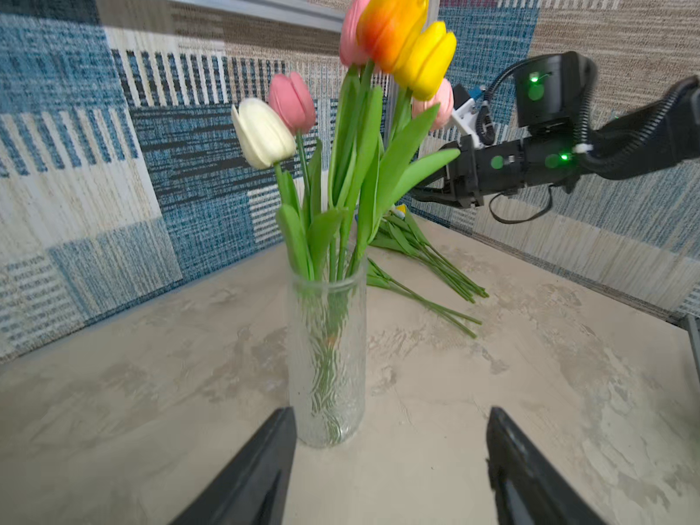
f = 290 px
Determine the displacement, expressed in the gripper frame, that brings the fingertips to the pink tulip at pixel [292, 103]. (Unit: cm) Answer in JSON. Use signs: + is left and up and forward.
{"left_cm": 7, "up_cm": 8, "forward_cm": 17}

Please report the distance between the fingertips and the vase at pixel [327, 307]. (Unit: cm) Answer in JSON.
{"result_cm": 14}

